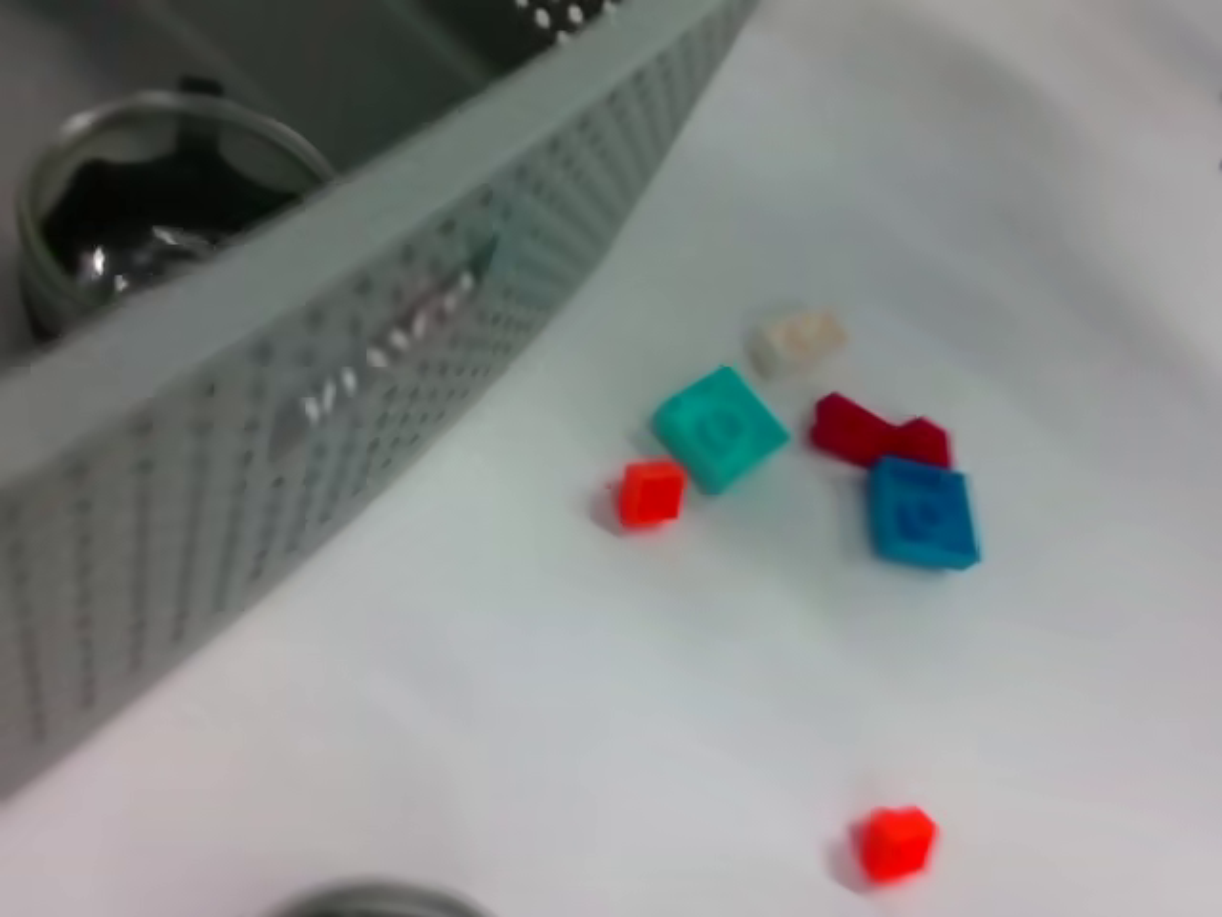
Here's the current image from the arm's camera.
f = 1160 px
quick q: the small red cube at (652, 491) or the teal block at (718, 430), which is smaller in real life? -> small red cube
What is the camera-frame offset (left/right, up/down, forward/back) of the small red cube at (652, 491) relative to the teal block at (718, 430)? (Unit: cm) Count right and up and forward as positive. -> [-2, -2, -2]
